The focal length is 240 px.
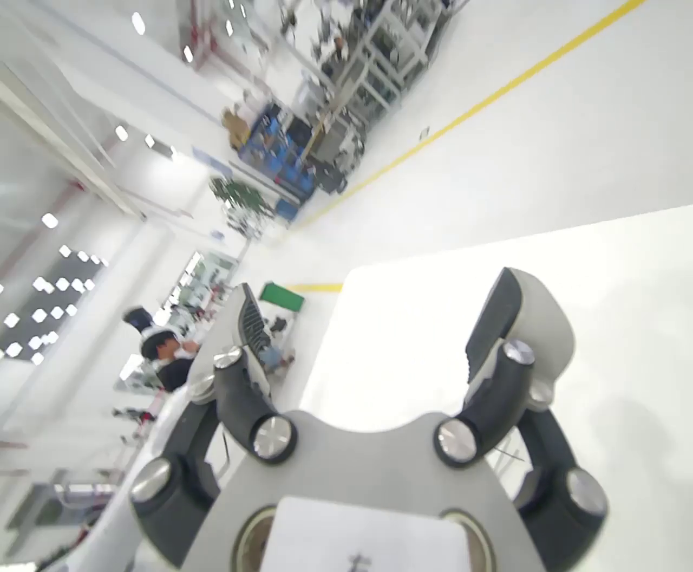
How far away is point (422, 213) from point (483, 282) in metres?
1.55

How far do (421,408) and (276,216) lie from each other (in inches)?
221.19

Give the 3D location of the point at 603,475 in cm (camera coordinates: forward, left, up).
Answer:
(22.1, -21.8, -19.1)

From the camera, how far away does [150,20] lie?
14.685ft

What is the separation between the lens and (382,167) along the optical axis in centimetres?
292.5

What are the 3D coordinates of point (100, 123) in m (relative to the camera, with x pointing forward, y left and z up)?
(4.943, 5.486, 2.956)

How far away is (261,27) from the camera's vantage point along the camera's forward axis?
323.0cm

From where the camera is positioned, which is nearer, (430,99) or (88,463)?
(430,99)

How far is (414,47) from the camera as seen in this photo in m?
3.02

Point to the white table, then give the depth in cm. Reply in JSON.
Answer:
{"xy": [487, 271], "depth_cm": 41.8}

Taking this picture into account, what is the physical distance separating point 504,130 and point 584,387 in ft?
5.78

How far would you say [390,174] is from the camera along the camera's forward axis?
2666 mm

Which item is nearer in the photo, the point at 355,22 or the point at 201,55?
the point at 355,22

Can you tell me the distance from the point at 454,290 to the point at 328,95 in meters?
4.48

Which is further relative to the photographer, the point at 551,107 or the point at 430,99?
the point at 430,99

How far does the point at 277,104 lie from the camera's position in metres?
4.25

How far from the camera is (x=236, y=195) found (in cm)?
516.5

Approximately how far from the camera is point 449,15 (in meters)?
3.26
